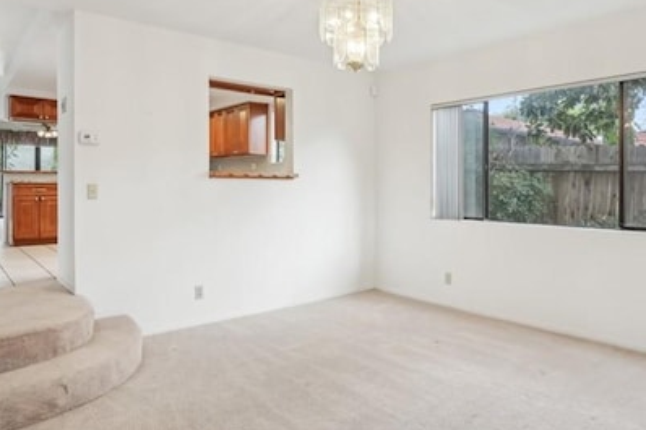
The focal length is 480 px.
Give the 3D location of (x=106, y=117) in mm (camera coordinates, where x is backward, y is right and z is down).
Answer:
(-3926, -1713, -791)

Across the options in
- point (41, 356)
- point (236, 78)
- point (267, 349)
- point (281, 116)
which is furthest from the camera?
point (281, 116)

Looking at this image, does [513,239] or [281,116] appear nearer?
[513,239]

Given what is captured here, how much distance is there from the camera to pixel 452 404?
2.81 metres

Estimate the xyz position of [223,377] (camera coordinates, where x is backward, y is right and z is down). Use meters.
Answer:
(-3.32, -0.65, 1.07)

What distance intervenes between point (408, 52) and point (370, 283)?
9.01 feet

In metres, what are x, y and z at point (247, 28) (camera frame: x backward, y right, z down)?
(-4.06, -0.63, -1.61)

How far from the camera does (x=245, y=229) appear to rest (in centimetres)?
480

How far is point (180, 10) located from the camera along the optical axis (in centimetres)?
368

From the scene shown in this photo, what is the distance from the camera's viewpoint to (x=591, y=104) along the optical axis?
12.6 feet

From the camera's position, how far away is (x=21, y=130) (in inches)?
499

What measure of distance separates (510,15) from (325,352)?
300 cm

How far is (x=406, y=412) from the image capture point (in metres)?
2.73

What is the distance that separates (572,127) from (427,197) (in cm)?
165

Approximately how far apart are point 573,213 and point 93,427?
384cm

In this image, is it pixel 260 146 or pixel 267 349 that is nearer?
pixel 267 349

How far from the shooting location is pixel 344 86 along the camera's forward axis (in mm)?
5422

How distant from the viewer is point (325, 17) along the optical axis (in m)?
2.69

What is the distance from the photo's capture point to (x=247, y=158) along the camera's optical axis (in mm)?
7055

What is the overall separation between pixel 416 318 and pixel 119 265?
267 centimetres

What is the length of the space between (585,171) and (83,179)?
162 inches

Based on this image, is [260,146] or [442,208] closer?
[442,208]

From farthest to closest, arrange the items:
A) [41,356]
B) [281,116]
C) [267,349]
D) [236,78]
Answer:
[281,116] → [236,78] → [267,349] → [41,356]
